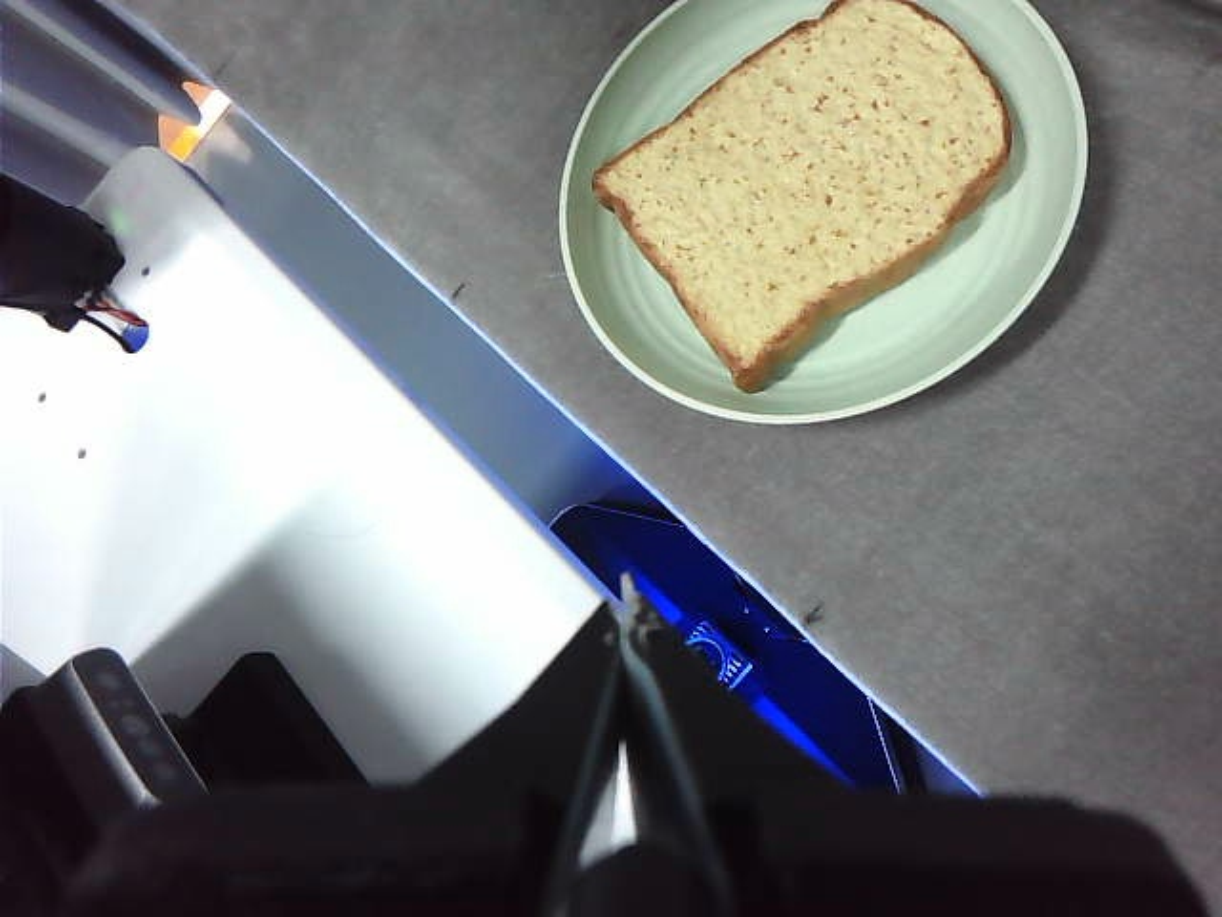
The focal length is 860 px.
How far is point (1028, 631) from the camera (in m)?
0.295
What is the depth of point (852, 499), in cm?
32.4
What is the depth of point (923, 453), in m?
0.318
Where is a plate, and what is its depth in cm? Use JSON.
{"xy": [927, 325], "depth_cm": 32.7}
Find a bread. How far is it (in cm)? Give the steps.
Pixel: (816, 172)
Endpoints: (671, 284), (973, 57)
Apparent size = sqrt((973 - 671)^2 + (284 - 57)^2) = 378 px
Actual size ≈ 13.9 cm
Depth = focal length * actual size / apparent size = 860 * 13.9 / 378 = 31.6 cm
